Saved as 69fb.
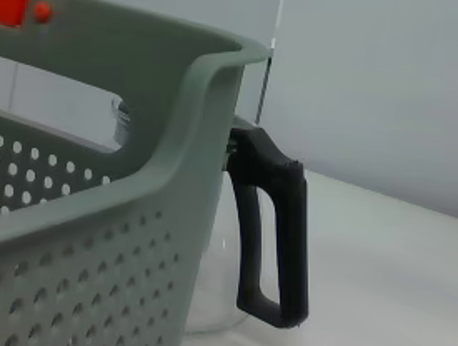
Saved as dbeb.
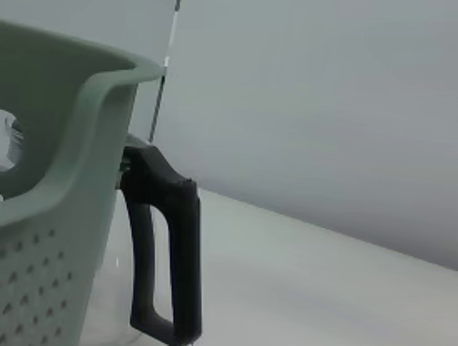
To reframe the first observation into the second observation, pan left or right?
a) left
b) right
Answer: b) right
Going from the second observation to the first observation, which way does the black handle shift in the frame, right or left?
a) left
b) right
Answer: b) right
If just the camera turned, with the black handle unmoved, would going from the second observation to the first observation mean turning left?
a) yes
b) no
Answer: a) yes
